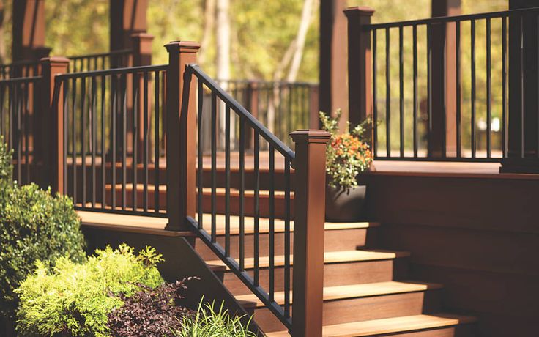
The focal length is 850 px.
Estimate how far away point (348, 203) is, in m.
6.355
